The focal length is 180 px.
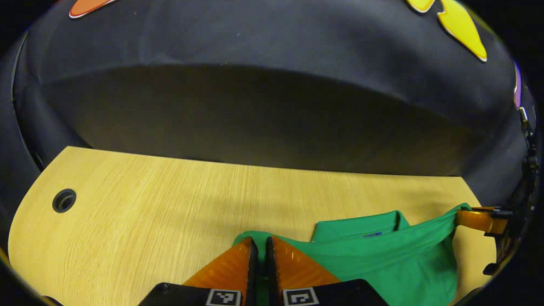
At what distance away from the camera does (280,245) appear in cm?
11.1

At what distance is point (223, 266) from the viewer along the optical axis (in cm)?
8.0

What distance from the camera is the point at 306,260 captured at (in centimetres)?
9.1

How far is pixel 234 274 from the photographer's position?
7.2cm

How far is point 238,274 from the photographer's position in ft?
0.237
